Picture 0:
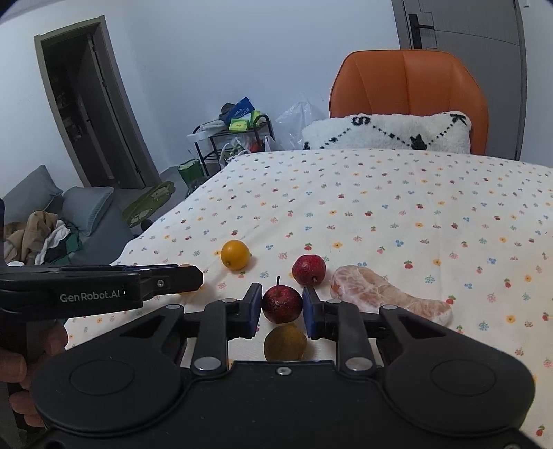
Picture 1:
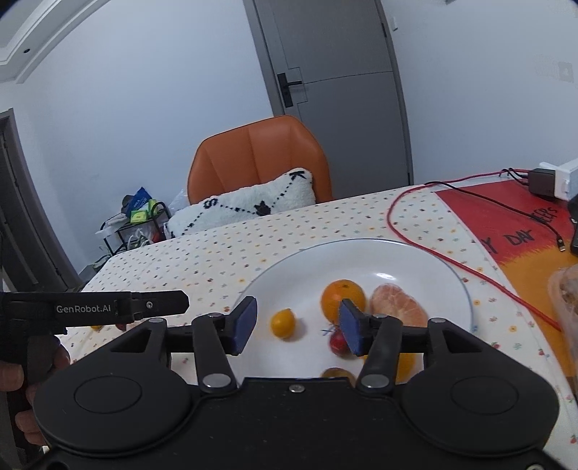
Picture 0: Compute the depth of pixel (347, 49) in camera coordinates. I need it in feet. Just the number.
4.3

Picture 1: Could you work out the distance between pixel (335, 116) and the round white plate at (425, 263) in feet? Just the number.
5.4

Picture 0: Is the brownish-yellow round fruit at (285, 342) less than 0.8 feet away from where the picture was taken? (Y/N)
Y.

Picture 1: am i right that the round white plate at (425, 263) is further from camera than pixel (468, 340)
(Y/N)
Y.

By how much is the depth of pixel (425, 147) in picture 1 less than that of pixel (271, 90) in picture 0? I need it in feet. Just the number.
0.8

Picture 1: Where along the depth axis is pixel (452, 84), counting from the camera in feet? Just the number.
3.0

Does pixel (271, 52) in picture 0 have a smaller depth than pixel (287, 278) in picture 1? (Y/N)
N.

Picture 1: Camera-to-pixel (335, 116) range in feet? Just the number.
5.4

